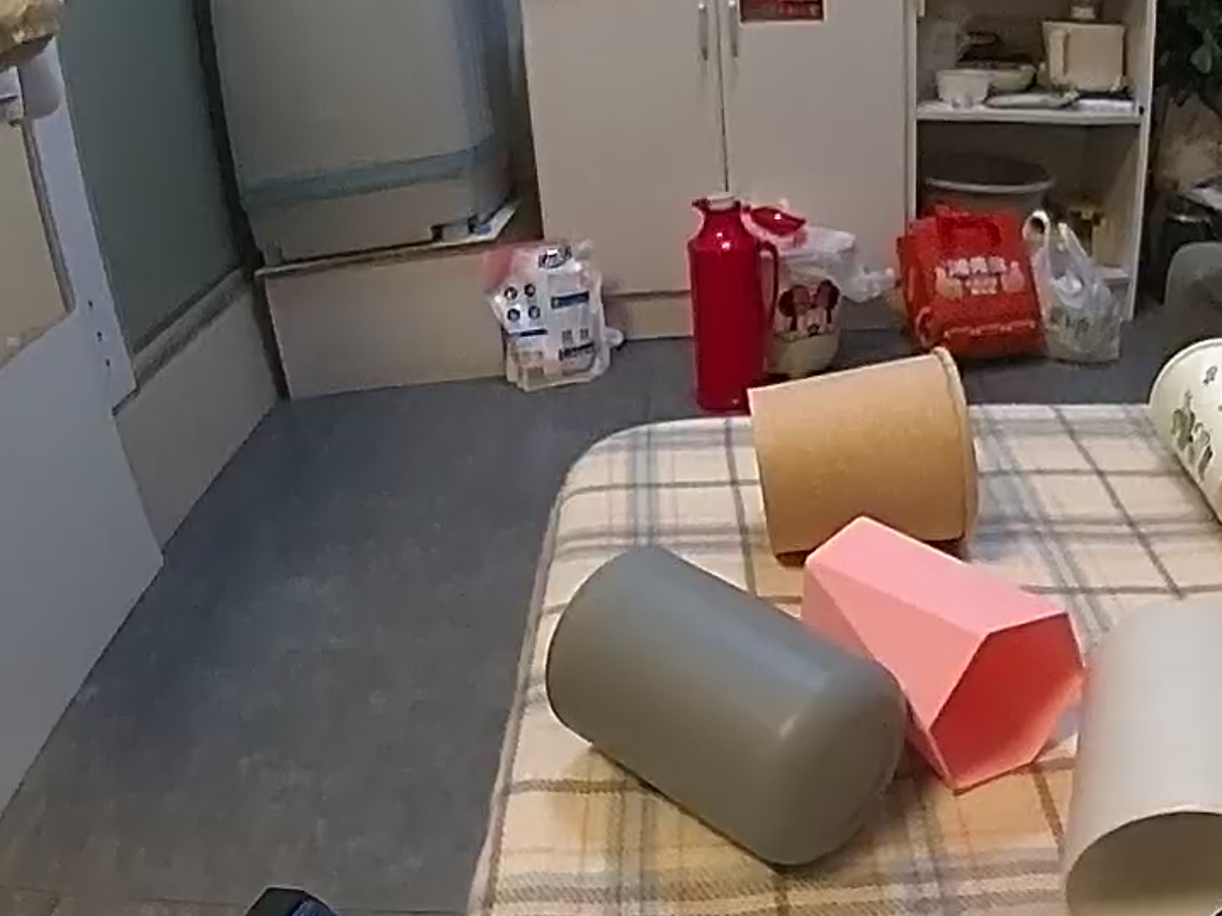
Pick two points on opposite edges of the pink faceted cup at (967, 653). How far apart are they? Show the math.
Physical size ≈ 10.9 cm
Endpoints: (853, 520), (1046, 744)
Size in pixels = √((1046 - 853)² + (744 - 520)²) = 296 px
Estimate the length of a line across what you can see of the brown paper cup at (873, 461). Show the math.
Physical size ≈ 8.9 cm
Endpoints: (760, 480), (974, 445)
Size in pixels = √((974 - 760)² + (480 - 445)²) = 217 px
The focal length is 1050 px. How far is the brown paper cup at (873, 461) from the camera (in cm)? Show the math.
Depth = focal length · physical size / size in pixels = 1050 · 8.9 / 217 = 43.1 cm
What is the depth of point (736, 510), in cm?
50.3
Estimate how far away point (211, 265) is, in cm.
168.3
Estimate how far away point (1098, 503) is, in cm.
49.7
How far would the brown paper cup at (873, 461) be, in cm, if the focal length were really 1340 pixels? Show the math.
Depth = focal length · physical size / size in pixels = 1340 · 8.9 / 217 = 55.0 cm
